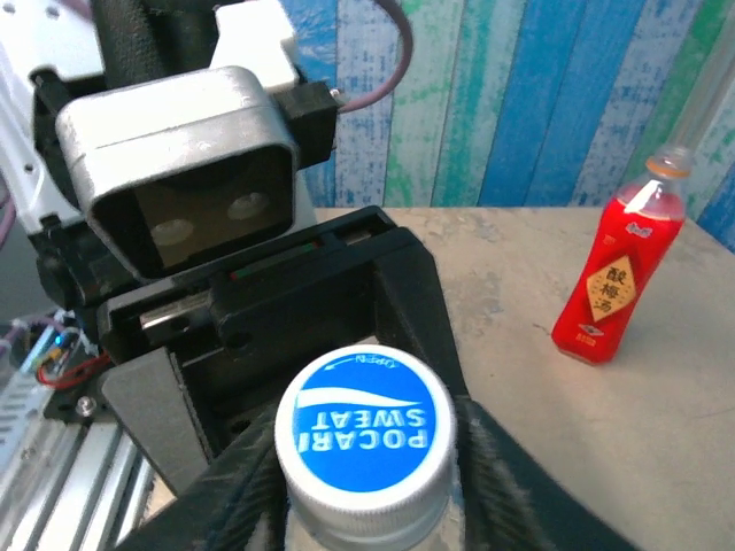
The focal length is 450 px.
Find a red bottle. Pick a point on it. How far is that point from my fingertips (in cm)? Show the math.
Where the fingertips would meet: pixel (374, 426), depth ~ 9.6 cm
Red bottle: pixel (641, 220), depth ~ 35.2 cm
Forward = object depth - fingertip depth = 35.2 - 9.6 = 25.6 cm
Right of the fingertips ~ 21.5 cm
Down from the fingertips ~ -7.4 cm
Total distance = sqrt(forward**2 + right**2 + down**2) = sqrt(25.6**2 + 21.5**2 + (-7.4)**2) = 34.2 cm
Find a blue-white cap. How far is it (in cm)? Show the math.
Pixel: (365, 424)
Opposite edges: (276, 447), (454, 447)
Apparent size = 454 - 276 = 178 px
True size ~ 3.0 cm
Depth = focal length * true size / apparent size = 450 * 3.0 / 178 = 7.6 cm
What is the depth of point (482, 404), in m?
0.411
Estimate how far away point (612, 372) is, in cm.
44.8
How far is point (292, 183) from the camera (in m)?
0.104
